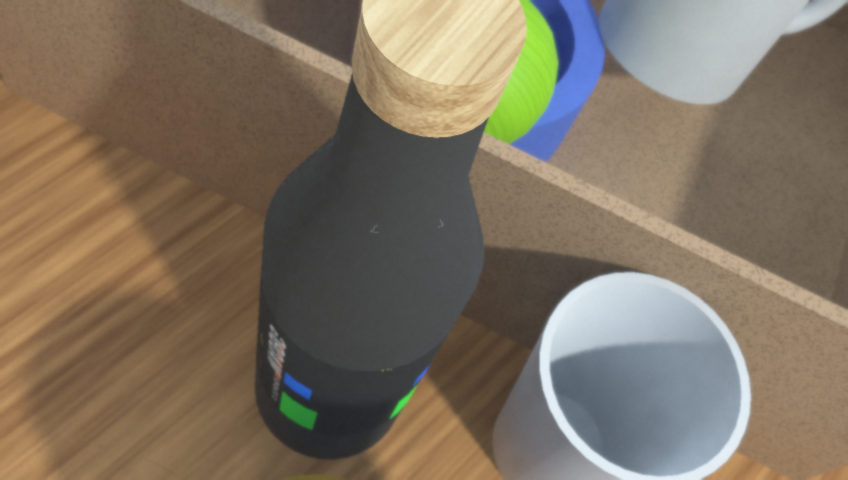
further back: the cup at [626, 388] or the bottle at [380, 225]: The cup
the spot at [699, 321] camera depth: 30 centimeters
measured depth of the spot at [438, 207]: 20 centimeters
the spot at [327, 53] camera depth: 43 centimeters
